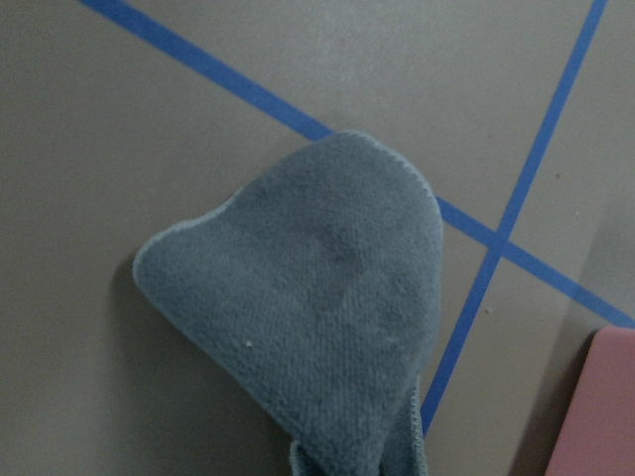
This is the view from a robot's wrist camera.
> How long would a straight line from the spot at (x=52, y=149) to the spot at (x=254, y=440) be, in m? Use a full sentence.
Taking depth into account, the spot at (x=52, y=149) and the spot at (x=254, y=440) are 0.156m apart.
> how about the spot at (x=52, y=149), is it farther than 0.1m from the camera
Yes
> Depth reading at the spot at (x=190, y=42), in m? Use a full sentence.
In this image, the depth of the spot at (x=190, y=42) is roughly 0.201m.
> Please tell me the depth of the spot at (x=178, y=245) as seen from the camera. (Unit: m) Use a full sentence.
From the viewpoint of this photo, the spot at (x=178, y=245) is 0.194m away.
